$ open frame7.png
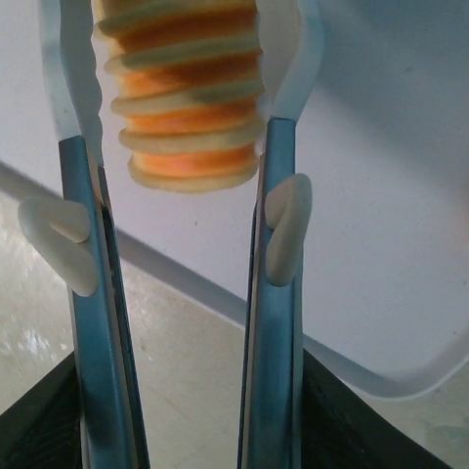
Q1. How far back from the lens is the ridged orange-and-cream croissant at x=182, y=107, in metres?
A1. 0.12 metres, roughly.

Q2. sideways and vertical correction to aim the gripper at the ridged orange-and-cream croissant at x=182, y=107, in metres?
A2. 0.00 metres left and 0.05 metres up, then it's aligned.

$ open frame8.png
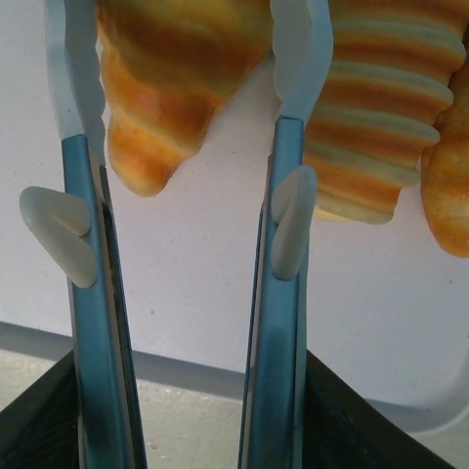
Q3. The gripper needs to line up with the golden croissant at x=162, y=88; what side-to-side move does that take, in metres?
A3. Roughly 0.01 metres left.

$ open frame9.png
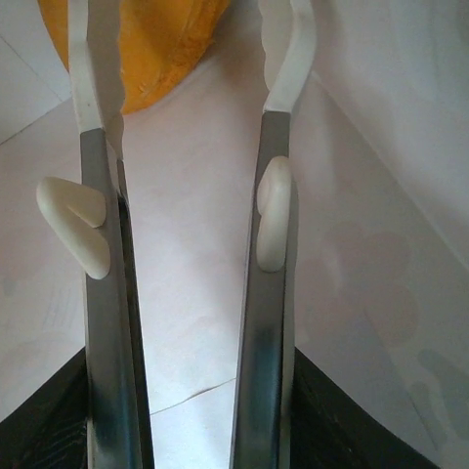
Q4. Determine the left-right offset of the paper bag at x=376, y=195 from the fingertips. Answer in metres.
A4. Approximately 0.09 metres right.

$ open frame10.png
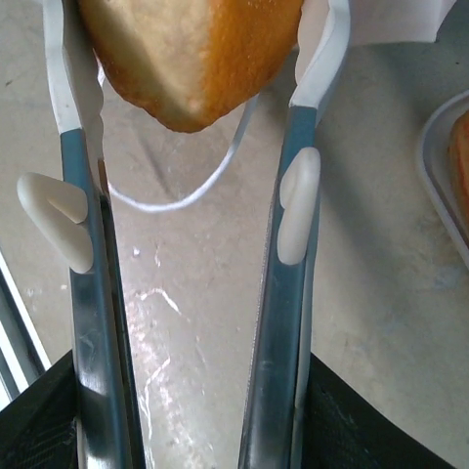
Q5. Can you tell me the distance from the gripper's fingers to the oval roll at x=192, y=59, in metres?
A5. 0.09 metres in a straight line.

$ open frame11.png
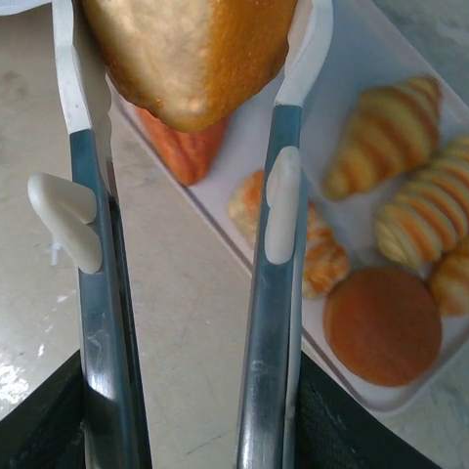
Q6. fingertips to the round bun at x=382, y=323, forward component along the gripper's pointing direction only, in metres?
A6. I'd say 0.16 metres.

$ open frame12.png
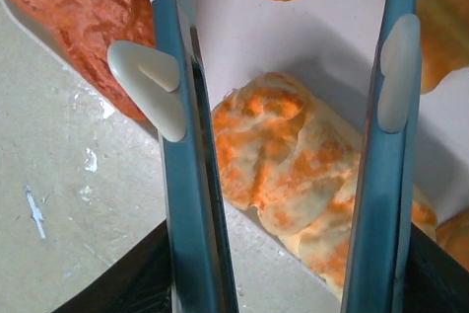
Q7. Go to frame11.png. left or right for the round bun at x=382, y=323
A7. Right, judging by the image.

